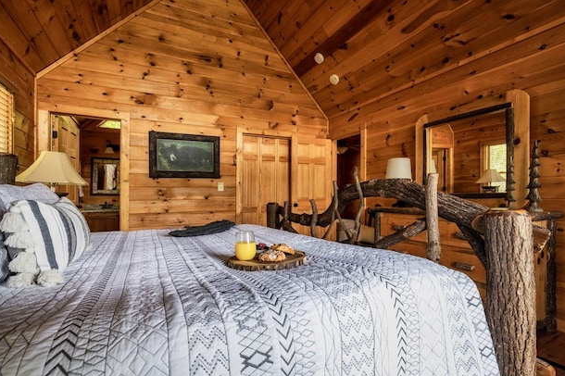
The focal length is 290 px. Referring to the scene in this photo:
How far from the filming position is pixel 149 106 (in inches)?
144

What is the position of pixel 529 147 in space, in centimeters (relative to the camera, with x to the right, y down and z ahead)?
(206, -34, 250)

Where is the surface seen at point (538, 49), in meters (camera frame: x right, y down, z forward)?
(2.06, -1.12, 2.42)

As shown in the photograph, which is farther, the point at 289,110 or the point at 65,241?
the point at 289,110

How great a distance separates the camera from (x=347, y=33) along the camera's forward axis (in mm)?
3387

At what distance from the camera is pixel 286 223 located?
2.71 metres

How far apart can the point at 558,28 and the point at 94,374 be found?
11.1ft

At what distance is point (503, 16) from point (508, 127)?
90 centimetres

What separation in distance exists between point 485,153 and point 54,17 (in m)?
4.11

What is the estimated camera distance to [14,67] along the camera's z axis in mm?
2506

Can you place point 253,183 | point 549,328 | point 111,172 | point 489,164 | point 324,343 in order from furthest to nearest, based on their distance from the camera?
point 111,172, point 253,183, point 489,164, point 549,328, point 324,343

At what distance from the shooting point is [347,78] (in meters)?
3.95

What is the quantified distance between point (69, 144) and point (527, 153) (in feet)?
17.3

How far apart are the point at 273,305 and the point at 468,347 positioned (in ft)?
2.32

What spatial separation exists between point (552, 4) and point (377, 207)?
223cm

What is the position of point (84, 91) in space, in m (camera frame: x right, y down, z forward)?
(-2.28, -1.11, 3.36)

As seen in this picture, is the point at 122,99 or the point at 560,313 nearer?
the point at 560,313

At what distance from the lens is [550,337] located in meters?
2.23

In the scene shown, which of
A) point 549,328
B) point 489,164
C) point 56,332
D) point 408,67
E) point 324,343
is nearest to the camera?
point 56,332

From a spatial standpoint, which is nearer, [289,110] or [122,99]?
[122,99]

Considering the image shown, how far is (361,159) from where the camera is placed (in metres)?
4.32

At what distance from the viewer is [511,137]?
2.59m

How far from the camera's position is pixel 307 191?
4.67 metres
